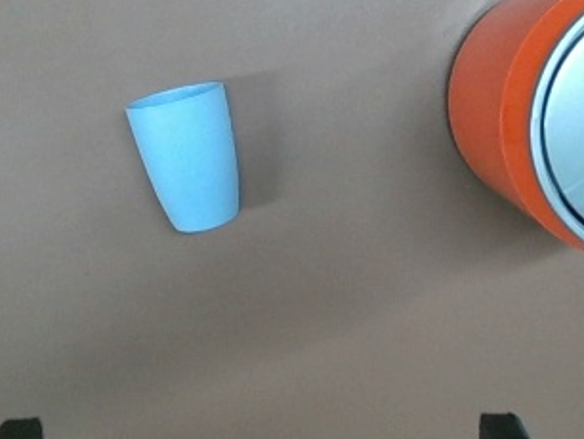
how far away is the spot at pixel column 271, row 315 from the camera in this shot 64.8 centimetres
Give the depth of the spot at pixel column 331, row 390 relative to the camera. 66.3 centimetres
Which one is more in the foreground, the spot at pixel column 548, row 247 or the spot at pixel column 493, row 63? the spot at pixel column 493, row 63
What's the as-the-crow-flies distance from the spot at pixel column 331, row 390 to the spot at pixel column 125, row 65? 33.0 centimetres
